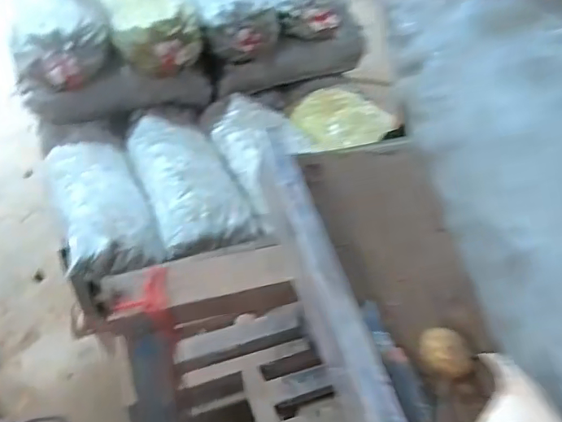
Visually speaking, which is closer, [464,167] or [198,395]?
[464,167]

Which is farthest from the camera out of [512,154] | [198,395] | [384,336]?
[198,395]

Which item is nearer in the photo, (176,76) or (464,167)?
(464,167)

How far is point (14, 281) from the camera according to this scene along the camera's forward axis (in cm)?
175.0

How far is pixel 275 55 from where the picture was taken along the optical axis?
6.315 ft

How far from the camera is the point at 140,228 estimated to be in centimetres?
142.5

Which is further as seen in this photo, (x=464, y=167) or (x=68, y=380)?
(x=68, y=380)

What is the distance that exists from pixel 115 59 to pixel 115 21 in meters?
0.12

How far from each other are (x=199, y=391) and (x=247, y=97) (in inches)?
42.92

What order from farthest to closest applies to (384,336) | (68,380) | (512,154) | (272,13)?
(272,13)
(68,380)
(384,336)
(512,154)

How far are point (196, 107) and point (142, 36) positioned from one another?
0.31 metres

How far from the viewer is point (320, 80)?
2.01 meters

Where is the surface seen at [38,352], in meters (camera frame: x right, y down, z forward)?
(-0.731, 0.427, 1.518)

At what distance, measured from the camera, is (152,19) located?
5.351 ft

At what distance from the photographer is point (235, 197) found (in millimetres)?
1561

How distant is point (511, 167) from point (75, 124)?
1.62 metres

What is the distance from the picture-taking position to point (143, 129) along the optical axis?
1.69 m

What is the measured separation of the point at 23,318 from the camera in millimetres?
1616

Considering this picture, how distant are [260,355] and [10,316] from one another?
95.4cm

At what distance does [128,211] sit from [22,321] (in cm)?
53.7

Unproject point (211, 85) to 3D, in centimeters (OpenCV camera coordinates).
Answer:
(-25.4, -45.3, 186.0)

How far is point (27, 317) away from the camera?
1619mm

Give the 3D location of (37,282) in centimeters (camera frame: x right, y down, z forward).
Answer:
(-84.2, 24.7, 174.2)
